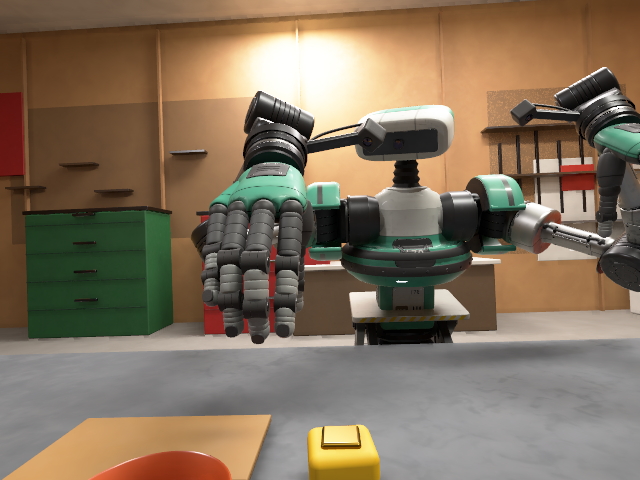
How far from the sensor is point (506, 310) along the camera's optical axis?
5126mm

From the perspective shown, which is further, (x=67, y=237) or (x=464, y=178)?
(x=464, y=178)

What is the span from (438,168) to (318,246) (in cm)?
463.7

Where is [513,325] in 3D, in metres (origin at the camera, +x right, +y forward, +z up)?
(2.285, 4.383, -1.010)

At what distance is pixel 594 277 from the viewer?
508.3 cm

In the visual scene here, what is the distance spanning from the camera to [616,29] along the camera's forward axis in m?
5.111

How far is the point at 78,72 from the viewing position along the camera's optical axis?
5414 millimetres

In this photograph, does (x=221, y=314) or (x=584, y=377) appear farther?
(x=221, y=314)

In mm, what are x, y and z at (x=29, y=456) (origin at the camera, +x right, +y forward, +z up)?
(-298, 381, -222)

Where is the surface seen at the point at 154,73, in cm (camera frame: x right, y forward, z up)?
(-239.3, 536.8, 240.8)

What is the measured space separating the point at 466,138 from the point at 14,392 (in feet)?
18.053

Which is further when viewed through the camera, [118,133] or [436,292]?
[118,133]

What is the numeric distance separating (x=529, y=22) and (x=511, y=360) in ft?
20.146

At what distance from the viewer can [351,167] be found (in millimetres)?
5236

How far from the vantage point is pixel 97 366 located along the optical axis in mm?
675

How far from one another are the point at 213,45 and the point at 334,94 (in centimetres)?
188.8

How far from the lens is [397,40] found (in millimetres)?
5231

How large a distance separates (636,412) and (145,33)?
656.5 centimetres

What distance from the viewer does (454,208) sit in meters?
0.849

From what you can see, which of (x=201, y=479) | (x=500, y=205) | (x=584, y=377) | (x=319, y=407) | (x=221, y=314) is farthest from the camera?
(x=221, y=314)

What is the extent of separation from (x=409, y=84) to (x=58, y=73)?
5.091 m

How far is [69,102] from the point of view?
5.414 metres

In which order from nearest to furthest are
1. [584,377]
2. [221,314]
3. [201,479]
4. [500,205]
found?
[201,479] < [584,377] < [500,205] < [221,314]
